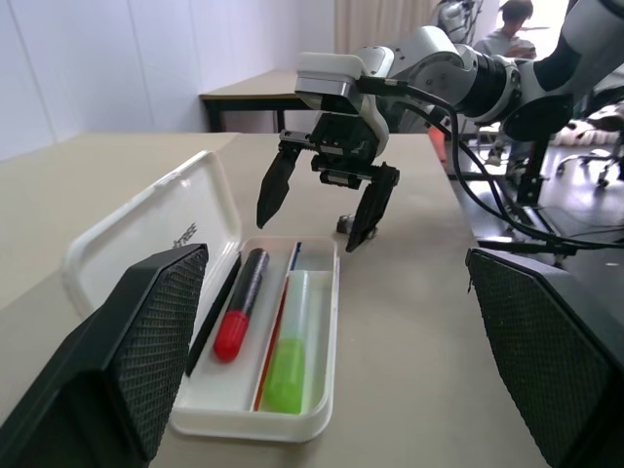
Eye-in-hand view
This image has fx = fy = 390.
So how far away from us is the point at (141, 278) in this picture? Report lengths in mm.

72 millimetres.

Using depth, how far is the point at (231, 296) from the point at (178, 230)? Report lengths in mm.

80 millimetres.

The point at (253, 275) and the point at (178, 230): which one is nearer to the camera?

The point at (178, 230).

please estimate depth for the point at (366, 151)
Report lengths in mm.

309 millimetres.

